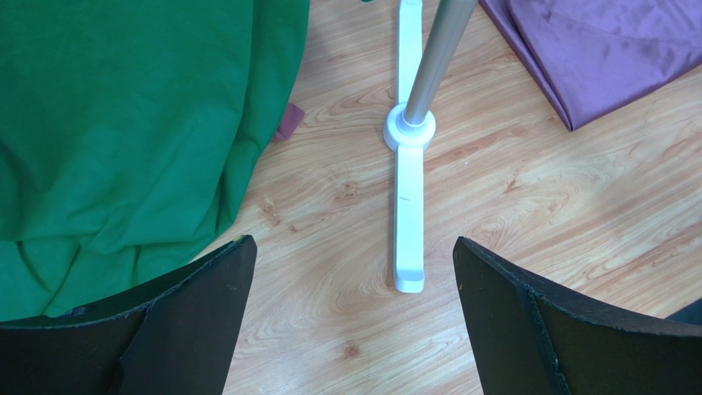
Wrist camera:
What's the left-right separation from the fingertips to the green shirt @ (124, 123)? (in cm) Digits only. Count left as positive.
18.9
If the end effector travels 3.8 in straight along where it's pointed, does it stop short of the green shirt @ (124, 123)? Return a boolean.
True
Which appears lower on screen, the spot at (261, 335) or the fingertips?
The spot at (261, 335)
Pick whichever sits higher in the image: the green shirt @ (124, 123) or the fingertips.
The green shirt @ (124, 123)
